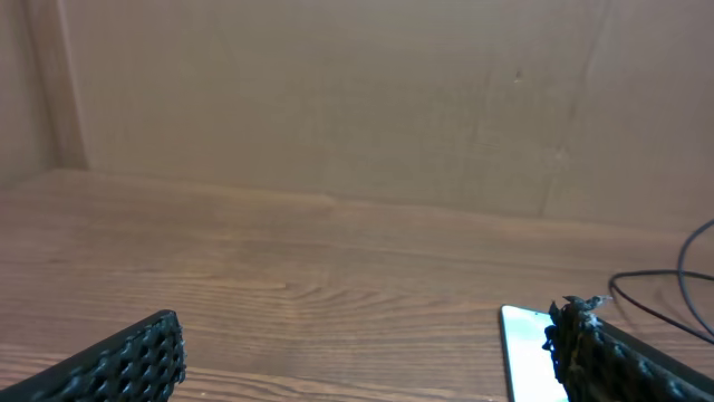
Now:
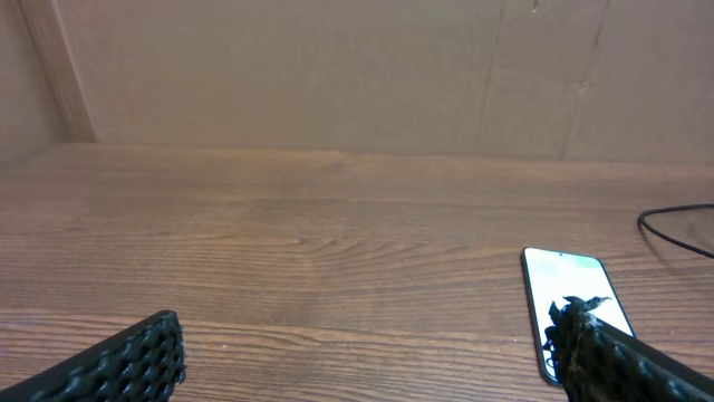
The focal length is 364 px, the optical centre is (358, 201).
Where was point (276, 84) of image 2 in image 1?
[272, 128]
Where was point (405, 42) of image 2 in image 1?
[398, 100]
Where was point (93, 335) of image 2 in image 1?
hidden
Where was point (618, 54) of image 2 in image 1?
[591, 125]
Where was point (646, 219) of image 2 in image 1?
[616, 281]
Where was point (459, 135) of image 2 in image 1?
[444, 188]
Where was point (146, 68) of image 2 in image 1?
[148, 104]
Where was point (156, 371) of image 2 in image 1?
on the gripper
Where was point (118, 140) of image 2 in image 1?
[111, 170]
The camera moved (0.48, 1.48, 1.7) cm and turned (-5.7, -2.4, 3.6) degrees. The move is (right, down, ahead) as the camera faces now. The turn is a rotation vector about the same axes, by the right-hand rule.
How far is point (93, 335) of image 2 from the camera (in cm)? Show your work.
Same point in image 1: hidden, so can't triangulate
Depth by eye ≈ 28.9 cm
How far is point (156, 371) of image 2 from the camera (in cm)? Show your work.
Same point in image 1: it moves with the camera, so can't triangulate
Depth by eye ≈ 8.1 cm
